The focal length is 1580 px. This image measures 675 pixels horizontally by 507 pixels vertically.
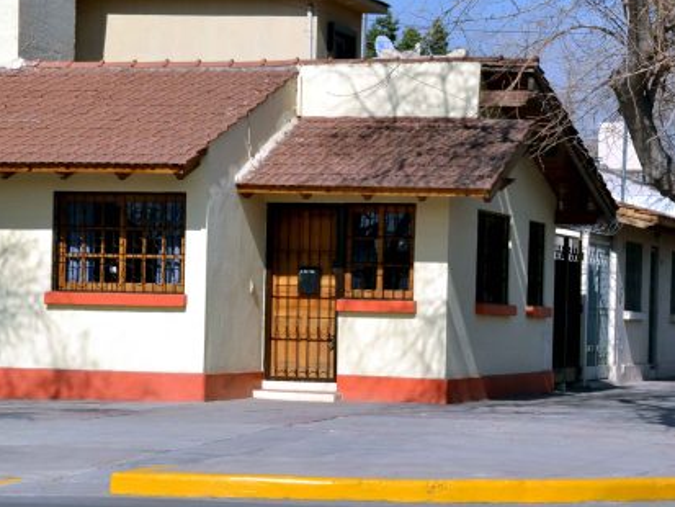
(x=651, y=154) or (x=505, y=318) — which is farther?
(x=505, y=318)

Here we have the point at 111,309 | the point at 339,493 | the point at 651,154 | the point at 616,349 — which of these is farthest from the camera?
the point at 616,349

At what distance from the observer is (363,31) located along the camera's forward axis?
97.5 ft

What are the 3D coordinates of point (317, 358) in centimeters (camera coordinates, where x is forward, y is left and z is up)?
(2025, 25, -136)

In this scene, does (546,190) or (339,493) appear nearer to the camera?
(339,493)

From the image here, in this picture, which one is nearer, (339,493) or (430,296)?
(339,493)

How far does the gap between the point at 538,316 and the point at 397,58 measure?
4.54m

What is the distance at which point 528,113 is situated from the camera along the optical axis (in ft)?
69.1

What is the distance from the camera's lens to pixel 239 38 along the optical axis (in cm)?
2750

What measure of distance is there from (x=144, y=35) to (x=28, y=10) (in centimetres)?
446

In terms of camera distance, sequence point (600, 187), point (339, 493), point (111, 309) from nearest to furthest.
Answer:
1. point (339, 493)
2. point (111, 309)
3. point (600, 187)

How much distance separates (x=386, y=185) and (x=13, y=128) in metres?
4.82

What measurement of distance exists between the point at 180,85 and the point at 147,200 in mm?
2387

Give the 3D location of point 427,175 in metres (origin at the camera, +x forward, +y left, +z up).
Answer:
(18.74, -1.07, 0.92)

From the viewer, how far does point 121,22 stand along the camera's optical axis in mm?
27526

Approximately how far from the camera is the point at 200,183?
61.6 ft

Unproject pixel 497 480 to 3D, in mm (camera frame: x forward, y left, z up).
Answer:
(11705, -1192, -1685)

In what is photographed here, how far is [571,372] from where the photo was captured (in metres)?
25.8

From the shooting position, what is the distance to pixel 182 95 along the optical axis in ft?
67.2

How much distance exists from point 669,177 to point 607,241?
1339 cm

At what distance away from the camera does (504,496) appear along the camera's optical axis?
11.6 metres

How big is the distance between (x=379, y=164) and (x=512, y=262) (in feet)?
12.0

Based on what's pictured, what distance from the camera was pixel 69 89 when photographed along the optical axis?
21.2m
